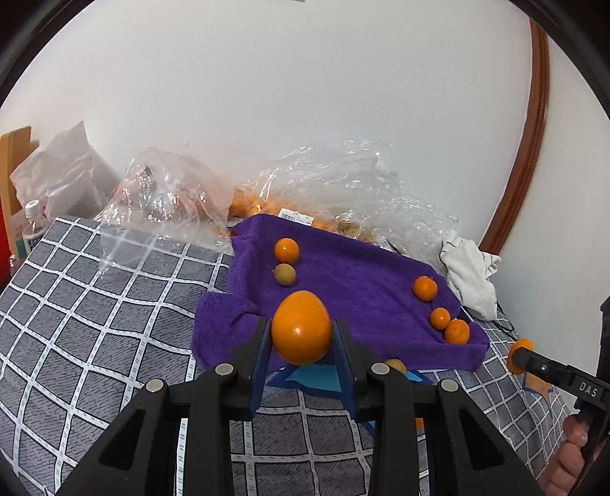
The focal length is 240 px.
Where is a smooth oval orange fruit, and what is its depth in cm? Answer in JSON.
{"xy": [301, 329], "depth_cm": 10.6}
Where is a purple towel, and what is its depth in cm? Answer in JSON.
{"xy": [363, 283], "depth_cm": 33.2}
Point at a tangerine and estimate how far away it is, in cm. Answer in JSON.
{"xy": [456, 331], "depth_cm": 25.3}
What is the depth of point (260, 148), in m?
0.415
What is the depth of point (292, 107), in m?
0.378
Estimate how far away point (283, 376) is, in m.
0.173
